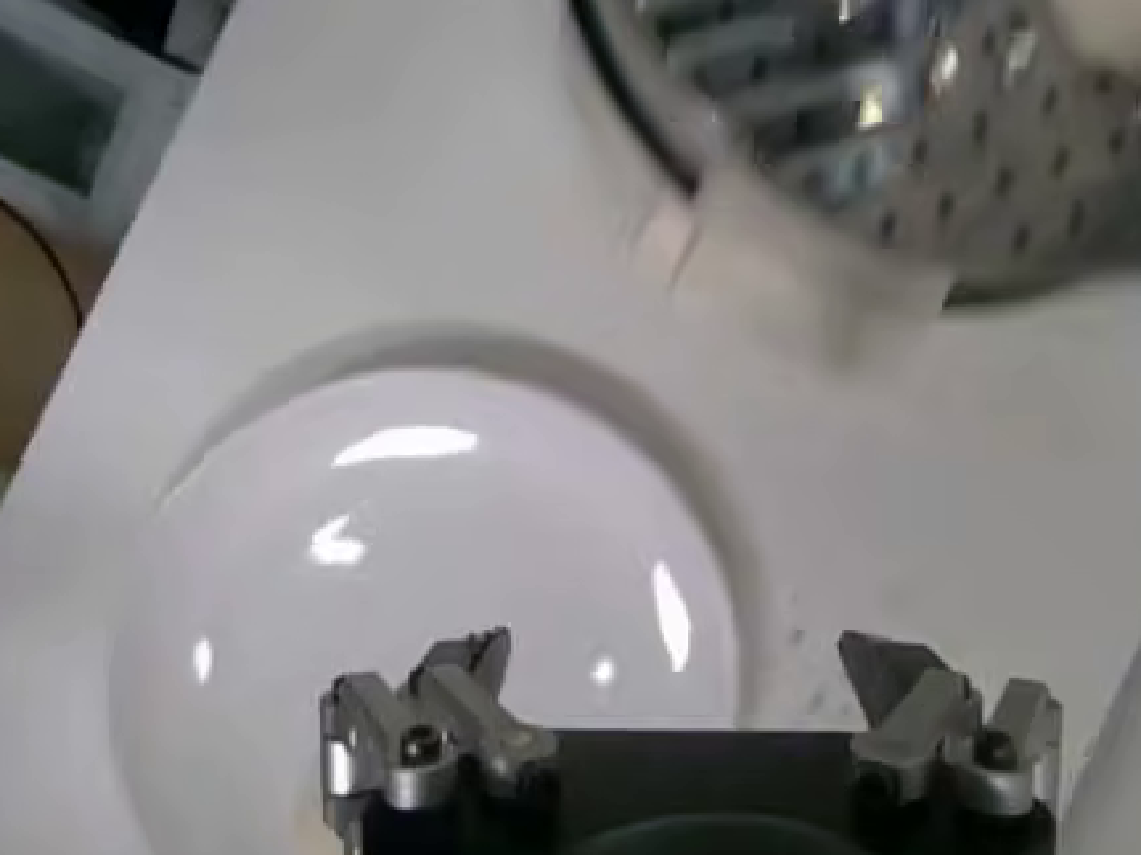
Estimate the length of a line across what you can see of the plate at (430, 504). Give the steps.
Real size ≈ 30.3 cm
Edge pixels: (121, 765), (669, 481)
Size in the image = √((669 - 121)² + (765 - 481)²) = 617 px
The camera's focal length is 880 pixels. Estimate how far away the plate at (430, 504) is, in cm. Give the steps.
Distance = focal length · real size / size in the image = 880 · 30.3 / 617 = 43.2 cm
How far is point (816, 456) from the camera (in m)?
0.476
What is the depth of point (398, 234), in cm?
44.9
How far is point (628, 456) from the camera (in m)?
0.439
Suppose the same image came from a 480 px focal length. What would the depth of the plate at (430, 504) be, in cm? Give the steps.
Distance = focal length · real size / size in the image = 480 · 30.3 / 617 = 23.6 cm
